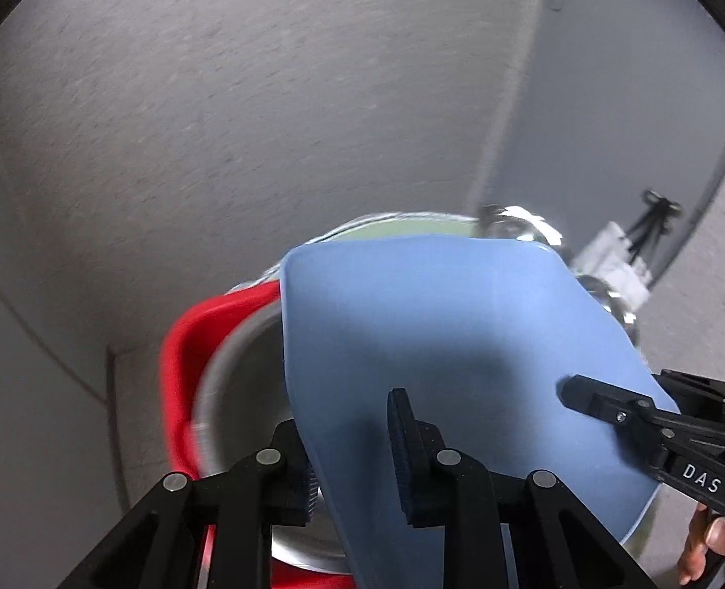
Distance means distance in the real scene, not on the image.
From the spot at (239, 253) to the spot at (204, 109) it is fifty-eight centimetres.
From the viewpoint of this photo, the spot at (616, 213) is eighty-seven centimetres away.
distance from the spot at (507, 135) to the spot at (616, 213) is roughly sixty centimetres
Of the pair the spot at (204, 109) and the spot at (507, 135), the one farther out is the spot at (507, 135).
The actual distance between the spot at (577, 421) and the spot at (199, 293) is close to one hundred thirty-two centimetres.
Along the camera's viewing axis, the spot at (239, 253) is one hundred sixteen centimetres out.
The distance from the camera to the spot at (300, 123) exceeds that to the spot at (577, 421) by seventy-one centimetres.
